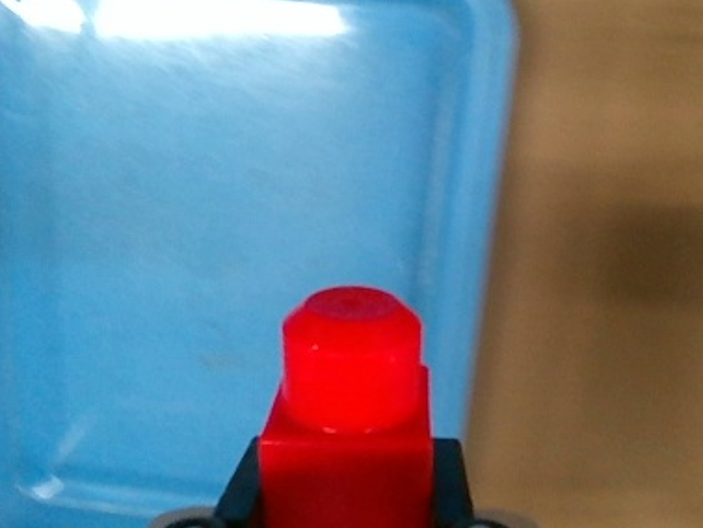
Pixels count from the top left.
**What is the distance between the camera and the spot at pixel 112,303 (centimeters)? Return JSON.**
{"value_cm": 37.4}

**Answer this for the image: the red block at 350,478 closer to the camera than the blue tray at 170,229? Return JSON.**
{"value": true}

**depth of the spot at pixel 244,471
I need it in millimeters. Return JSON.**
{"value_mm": 147}

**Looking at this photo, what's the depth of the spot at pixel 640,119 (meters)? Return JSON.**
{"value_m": 0.313}

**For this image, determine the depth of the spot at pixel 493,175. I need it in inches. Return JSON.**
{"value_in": 12.1}

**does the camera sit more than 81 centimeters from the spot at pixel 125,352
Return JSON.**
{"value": false}

